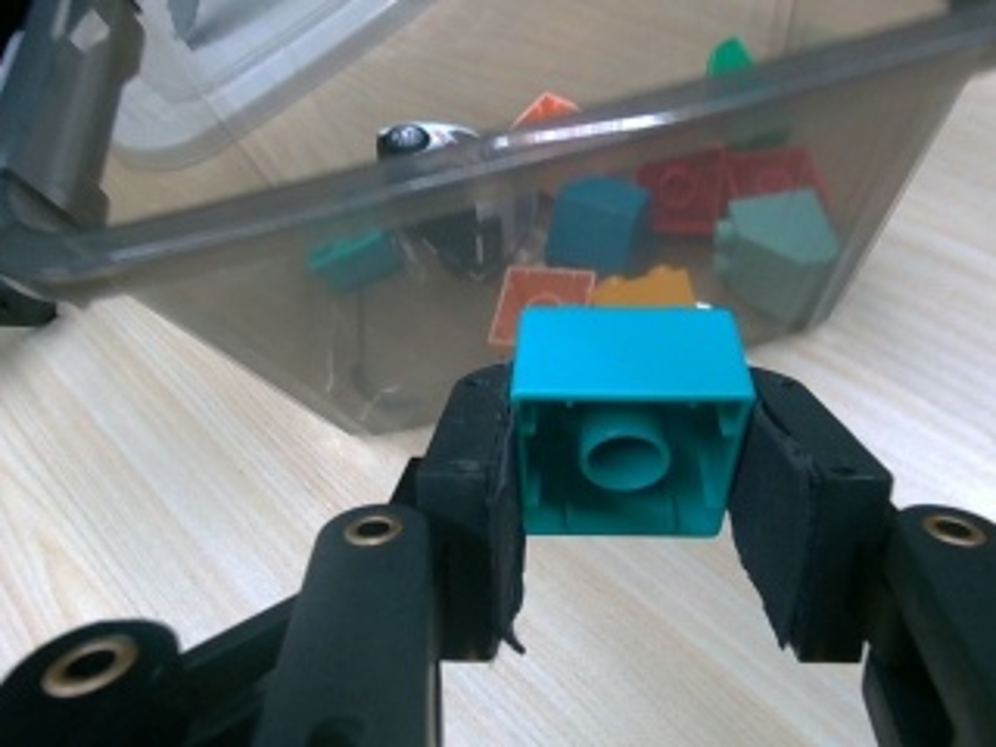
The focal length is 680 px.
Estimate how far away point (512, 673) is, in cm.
20.2
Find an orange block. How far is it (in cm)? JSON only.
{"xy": [664, 287], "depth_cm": 19.1}
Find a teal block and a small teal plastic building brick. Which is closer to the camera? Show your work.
Teal block: pixel (359, 259), depth ≈ 15.1 cm
Small teal plastic building brick: pixel (633, 390), depth ≈ 8.6 cm
Depths: 8.6 < 15.1
Closer to the camera: small teal plastic building brick
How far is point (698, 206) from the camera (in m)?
0.161
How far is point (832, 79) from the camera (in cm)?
12.0
